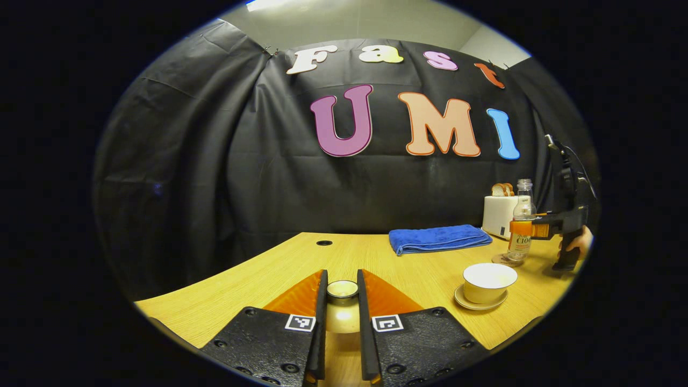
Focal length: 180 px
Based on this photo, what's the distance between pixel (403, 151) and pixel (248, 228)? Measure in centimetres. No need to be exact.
69
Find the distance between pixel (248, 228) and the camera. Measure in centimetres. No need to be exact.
59
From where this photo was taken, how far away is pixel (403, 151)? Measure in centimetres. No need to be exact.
60
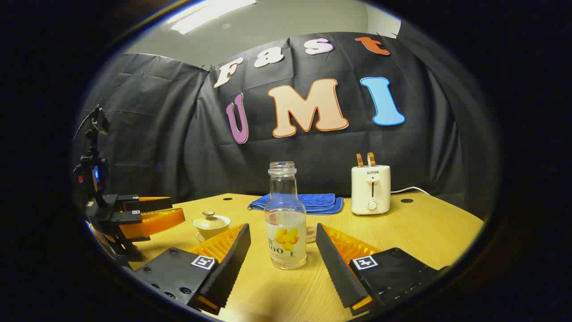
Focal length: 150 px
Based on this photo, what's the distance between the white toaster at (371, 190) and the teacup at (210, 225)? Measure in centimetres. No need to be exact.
42
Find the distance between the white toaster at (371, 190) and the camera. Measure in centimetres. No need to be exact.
35
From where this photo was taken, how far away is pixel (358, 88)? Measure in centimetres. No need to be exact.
54
